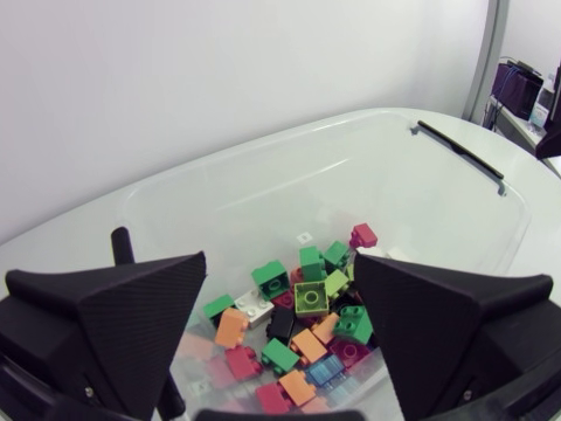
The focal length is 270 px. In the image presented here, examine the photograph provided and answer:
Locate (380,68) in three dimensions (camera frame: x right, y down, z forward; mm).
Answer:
(288, -400, 639)

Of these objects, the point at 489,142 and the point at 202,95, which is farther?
the point at 489,142

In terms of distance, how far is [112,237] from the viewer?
0.417 feet

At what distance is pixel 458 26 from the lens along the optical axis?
0.714m

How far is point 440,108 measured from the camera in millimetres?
974

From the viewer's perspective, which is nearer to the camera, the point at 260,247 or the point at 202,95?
the point at 260,247

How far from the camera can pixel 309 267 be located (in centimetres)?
26.0

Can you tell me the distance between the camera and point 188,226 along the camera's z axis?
19.9 cm

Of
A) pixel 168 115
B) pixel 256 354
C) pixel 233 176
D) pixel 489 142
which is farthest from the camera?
pixel 489 142

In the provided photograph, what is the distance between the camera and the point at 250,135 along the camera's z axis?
1.803 ft

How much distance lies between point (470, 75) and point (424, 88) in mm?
553

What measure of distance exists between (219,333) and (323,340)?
3.79 inches

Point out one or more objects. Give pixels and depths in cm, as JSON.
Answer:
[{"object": "container", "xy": [465, 176], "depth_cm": 19.7}]

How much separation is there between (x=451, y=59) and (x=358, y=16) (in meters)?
0.649

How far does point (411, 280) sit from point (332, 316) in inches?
7.89

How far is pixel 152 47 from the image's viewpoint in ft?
1.081

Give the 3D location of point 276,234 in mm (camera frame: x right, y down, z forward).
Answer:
(-4, 23, 256)

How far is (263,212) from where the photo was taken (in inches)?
9.14
